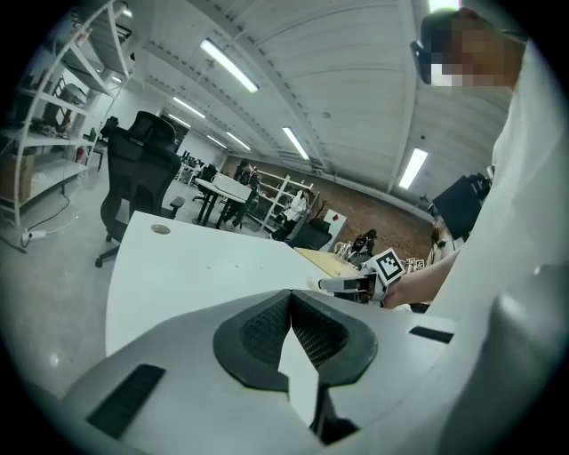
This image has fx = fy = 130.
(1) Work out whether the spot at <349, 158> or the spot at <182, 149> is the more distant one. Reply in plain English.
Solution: The spot at <182, 149> is the more distant one.
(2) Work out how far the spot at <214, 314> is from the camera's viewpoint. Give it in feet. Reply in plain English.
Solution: Estimated at 0.2 feet.
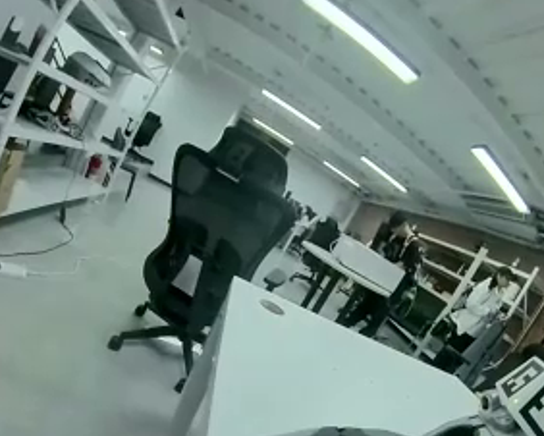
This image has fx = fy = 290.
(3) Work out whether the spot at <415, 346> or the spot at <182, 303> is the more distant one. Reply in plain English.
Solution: The spot at <415, 346> is the more distant one.
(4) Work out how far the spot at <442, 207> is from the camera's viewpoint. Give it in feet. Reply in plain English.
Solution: Estimated at 15.7 feet.
